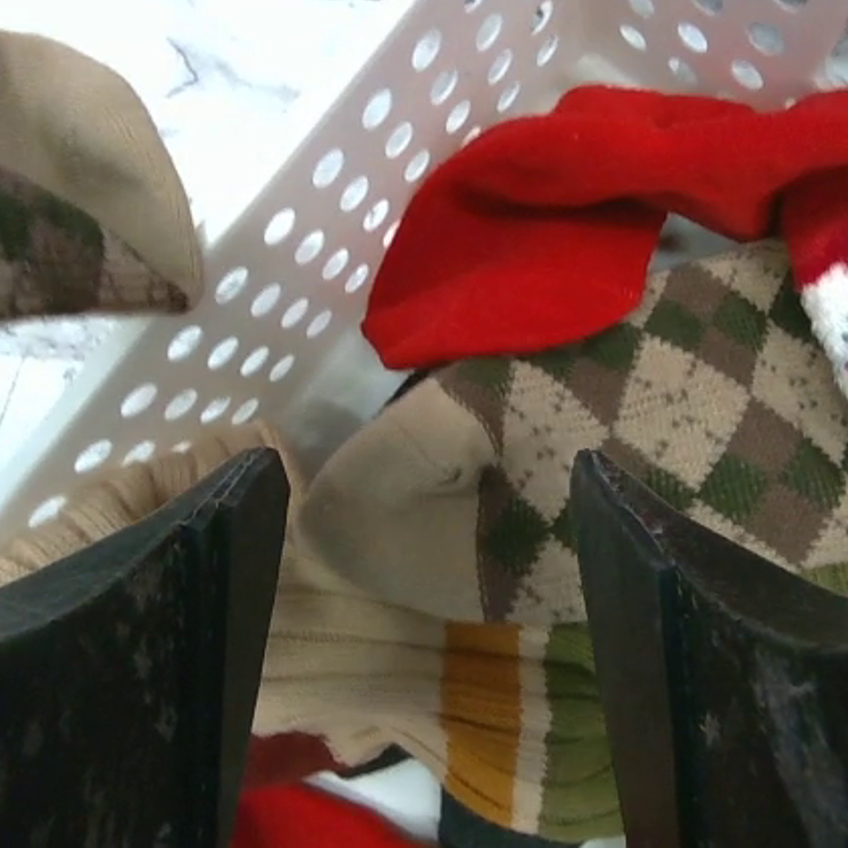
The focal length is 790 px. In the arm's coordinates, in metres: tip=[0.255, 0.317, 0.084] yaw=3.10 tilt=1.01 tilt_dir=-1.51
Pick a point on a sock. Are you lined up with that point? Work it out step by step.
Sock: at (437, 509)
Where the gripper would land if it went straight down: (436, 472)
Gap right in the image ≈ -0.002 m
Gap up in the image ≈ -0.008 m
Image right, in the arm's axes = (cos(yaw), sin(yaw)) = (cos(3.10), sin(3.10)) = (-0.999, 0.042)
Image up, in the arm's axes = (-sin(yaw), cos(yaw)) = (-0.042, -0.999)
Move = gap right · image right + gap up · image up = -0.002 · (-0.999, 0.042) + (-0.008) · (-0.042, -0.999) = (0.002, 0.008) m
Goal = tip + move = (0.255, 0.317) + (0.002, 0.008) = (0.257, 0.325) m
Length of the move = √(0.002² + 0.008²) = 0.008 m
Lined up (within 0.02 m)? 0.008 < 0.02, so yes
